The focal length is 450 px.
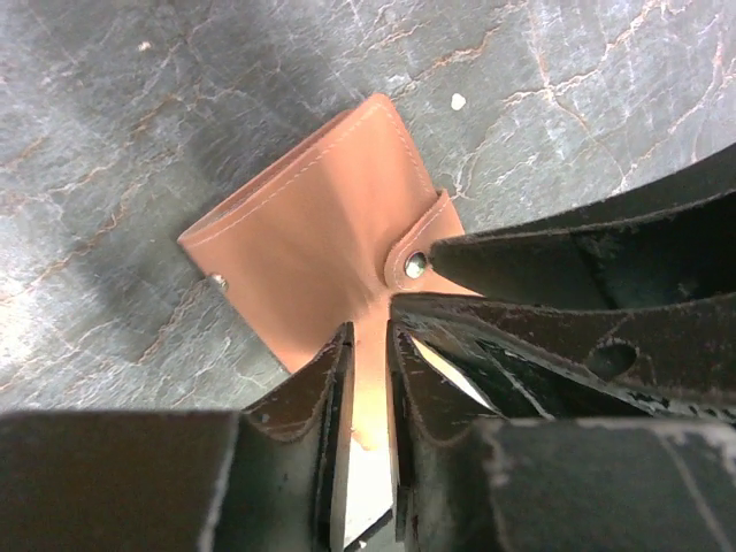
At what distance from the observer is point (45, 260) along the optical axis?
0.117 metres

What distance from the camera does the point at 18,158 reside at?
0.111 m

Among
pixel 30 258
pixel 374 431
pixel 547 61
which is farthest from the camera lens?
pixel 547 61

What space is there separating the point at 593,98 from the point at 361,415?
0.192 meters

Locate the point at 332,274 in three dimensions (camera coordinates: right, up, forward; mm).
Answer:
(-14, 1, 148)

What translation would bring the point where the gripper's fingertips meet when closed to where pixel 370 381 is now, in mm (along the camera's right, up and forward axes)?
(1, -19, 19)

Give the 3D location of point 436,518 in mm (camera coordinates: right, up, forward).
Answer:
(7, -29, 54)

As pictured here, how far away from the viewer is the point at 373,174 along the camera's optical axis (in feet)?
0.477

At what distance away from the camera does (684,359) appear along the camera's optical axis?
0.069 meters

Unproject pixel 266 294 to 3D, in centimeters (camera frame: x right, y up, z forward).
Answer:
(-3.4, -0.6, 14.2)

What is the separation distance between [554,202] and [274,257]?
15.1cm

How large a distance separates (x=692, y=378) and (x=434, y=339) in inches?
2.99

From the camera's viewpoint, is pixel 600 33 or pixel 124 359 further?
pixel 600 33

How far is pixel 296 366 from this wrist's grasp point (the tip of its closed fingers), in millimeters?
28

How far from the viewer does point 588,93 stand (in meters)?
0.223

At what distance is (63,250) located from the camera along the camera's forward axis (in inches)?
4.69

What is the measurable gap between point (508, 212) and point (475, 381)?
3.85 inches

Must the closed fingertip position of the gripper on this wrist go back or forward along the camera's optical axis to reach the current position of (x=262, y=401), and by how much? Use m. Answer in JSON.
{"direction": "back", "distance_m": 0.064}

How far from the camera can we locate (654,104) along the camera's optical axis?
256mm

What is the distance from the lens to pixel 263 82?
0.455ft

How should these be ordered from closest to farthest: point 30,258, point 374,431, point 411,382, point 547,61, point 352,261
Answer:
point 411,382, point 30,258, point 352,261, point 374,431, point 547,61

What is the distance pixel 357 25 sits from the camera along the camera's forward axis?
0.152 m

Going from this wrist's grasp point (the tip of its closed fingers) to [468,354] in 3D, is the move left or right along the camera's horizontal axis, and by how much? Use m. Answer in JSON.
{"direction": "right", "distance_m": 0.029}

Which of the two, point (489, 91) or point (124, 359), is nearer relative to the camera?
point (124, 359)

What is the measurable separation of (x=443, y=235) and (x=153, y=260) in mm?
97

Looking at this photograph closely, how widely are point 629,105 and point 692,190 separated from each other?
18.2 centimetres

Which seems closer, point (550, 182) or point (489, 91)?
point (489, 91)
